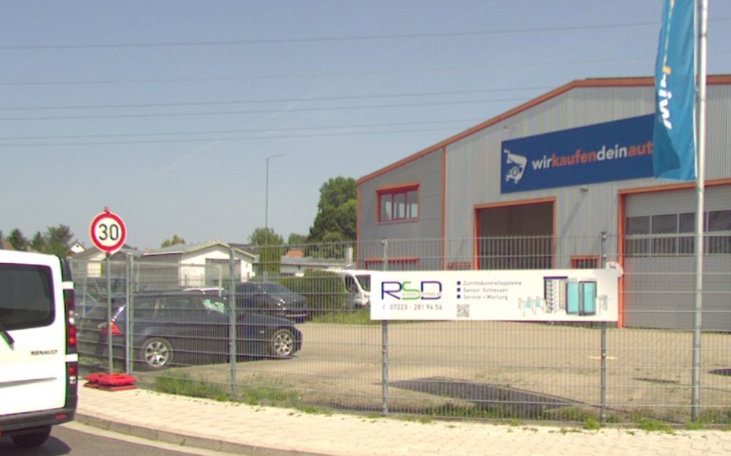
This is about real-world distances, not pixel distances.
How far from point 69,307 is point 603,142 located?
73.2 feet

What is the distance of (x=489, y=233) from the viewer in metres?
34.6

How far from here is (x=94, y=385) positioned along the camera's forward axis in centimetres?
699

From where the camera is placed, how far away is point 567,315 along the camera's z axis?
8.07 metres

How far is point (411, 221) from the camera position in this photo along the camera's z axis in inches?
1342

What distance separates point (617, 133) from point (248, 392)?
1928 cm

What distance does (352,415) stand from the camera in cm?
890

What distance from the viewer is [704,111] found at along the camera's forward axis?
27.5 feet

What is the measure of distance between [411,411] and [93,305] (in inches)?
160

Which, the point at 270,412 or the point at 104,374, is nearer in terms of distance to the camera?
the point at 104,374

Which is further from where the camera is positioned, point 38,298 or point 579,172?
point 579,172

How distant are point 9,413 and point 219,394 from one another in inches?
168

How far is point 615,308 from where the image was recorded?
791 cm

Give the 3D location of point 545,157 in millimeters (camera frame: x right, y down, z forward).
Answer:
(6784, -2550, 28331)

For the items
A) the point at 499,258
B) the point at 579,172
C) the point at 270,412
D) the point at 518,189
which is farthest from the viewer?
the point at 499,258

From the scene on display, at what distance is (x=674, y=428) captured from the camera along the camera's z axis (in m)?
7.69

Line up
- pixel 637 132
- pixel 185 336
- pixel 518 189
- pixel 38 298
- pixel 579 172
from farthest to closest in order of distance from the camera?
pixel 518 189 > pixel 579 172 > pixel 637 132 > pixel 185 336 > pixel 38 298

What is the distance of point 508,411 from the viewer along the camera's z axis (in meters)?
8.72

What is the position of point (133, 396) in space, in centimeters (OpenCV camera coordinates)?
(-332, 235, 1074)

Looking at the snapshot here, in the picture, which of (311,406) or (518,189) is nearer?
(311,406)

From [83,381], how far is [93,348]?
300mm

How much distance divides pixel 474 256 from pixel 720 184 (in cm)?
1056

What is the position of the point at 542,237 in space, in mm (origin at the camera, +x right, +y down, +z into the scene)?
(8760, 474, 36912)
